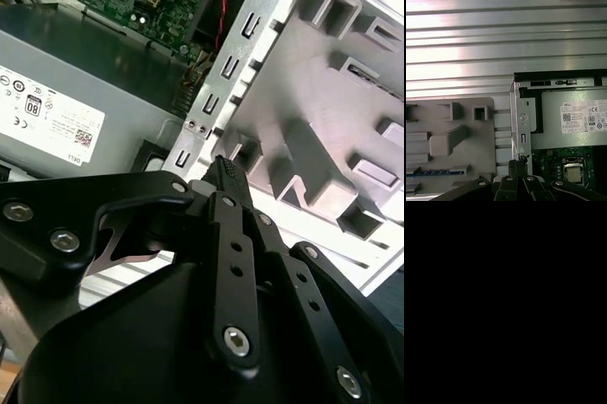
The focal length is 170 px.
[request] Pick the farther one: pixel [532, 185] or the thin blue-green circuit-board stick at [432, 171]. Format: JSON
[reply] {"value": "thin blue-green circuit-board stick at [432, 171]"}
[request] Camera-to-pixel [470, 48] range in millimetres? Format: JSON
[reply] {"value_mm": 382}
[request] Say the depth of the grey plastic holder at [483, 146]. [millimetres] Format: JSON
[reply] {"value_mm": 368}
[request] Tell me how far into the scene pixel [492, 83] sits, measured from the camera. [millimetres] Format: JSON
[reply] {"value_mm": 380}
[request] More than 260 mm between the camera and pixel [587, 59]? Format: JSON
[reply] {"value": true}
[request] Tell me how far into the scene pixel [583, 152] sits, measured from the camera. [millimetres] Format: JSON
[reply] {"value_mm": 362}
